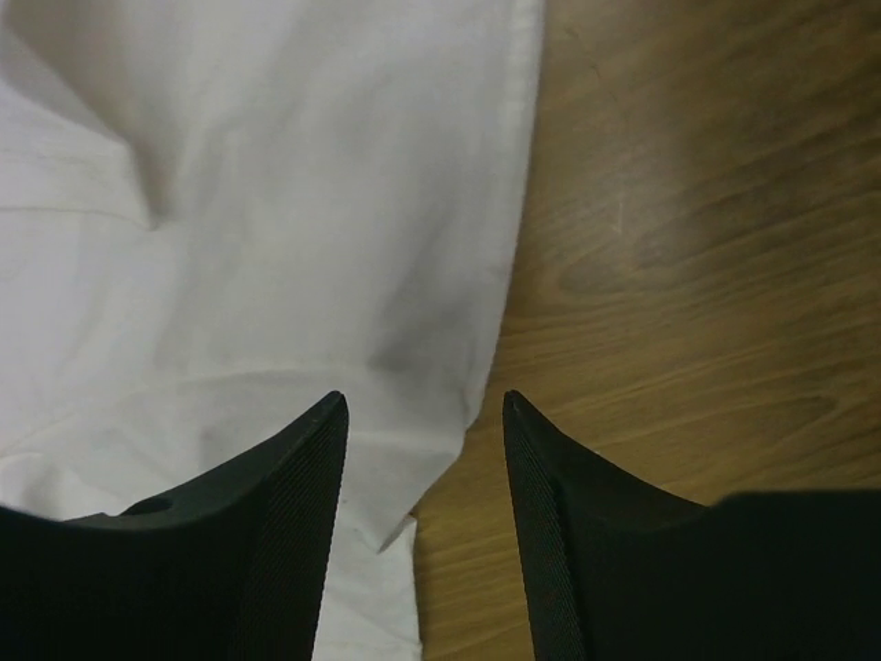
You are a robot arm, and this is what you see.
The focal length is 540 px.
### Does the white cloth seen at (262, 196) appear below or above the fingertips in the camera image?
above

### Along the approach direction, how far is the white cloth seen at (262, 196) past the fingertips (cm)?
5.5

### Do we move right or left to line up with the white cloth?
left

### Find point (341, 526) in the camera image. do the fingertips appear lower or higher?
higher

